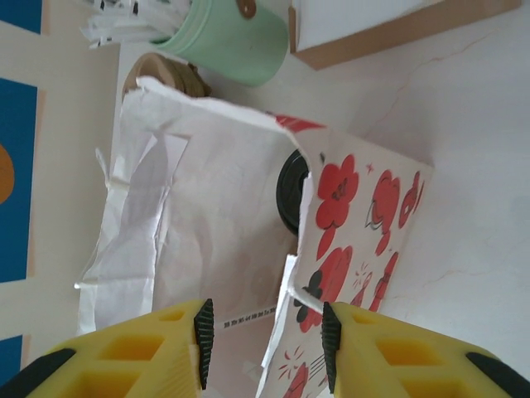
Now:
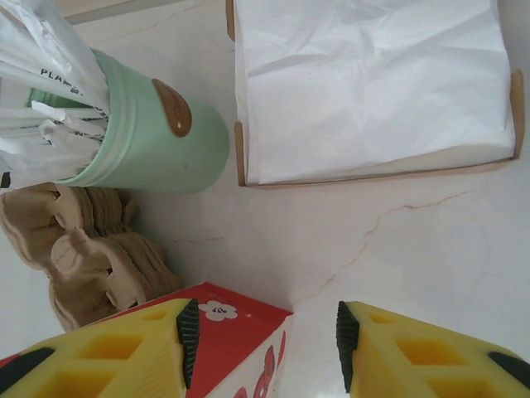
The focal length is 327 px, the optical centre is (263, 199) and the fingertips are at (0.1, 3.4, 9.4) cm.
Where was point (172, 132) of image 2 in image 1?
[240, 13]
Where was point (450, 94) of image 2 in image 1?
out of view
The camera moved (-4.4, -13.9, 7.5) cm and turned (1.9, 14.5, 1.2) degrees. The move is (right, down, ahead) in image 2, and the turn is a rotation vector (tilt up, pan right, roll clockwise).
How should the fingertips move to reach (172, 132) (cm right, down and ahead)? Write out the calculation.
Same point in image 1: (240, 13)
Lens distortion: small
Without the rotation = (240, 13) rotated by (-1.9, -14.5, -1.2) degrees = (151, 19)
Disparity in y = 19 - 132 = -113 px
Pixels from centre = 19 - 199 = -180 px
Depth = (focal length × move down - pixels from centre × move ahead) / disparity = (327 × (-13.9) - (-180) × 7.5) / (-113) = (-4545.3 - (-1350)) / (-113) = -3195.3 / (-113) = 28.3 cm
Right of the camera = (x - centre x) × depth / focal length = (172 - 263) × 28.3 / 327 = -7.9 cm
Down from the camera = (y - centre y) × depth / focal length = (132 - 199) × 28.3 / 327 = -5.8 cm
From the fingertips = (right, down, depth) - fingertips = (-7.9, -5.8, 28.3) - (0.1, 3.4, 9.4) = (-8.0, -9.2, 18.9) cm
Is that point where the fingertips would close? no
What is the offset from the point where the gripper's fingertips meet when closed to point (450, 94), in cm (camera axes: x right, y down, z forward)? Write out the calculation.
Same point in image 1: out of view, so can't triangulate
Depth ≈ 23.2 cm
Right of the camera ≈ 13.5 cm
Down from the camera ≈ -7.5 cm
From the fingertips = (right, down, depth) - fingertips = (13.5, -7.5, 23.2) - (0.1, 3.4, 9.4) = (13.4, -10.9, 13.8) cm
Is that point where the fingertips would close? no
